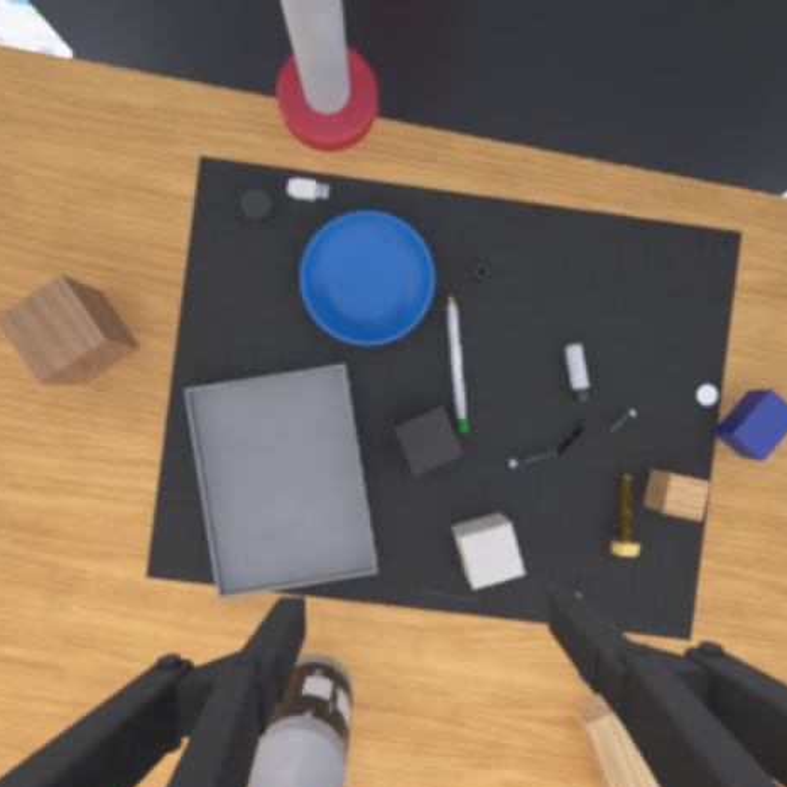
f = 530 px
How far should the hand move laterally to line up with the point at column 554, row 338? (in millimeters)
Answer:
right 145
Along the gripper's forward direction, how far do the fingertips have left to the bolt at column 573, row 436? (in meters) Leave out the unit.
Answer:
0.340
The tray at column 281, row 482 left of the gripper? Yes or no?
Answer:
yes
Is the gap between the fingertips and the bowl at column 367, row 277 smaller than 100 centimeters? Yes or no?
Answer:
yes
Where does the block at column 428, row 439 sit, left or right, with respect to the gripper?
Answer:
right
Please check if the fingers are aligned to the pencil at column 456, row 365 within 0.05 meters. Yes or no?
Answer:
no
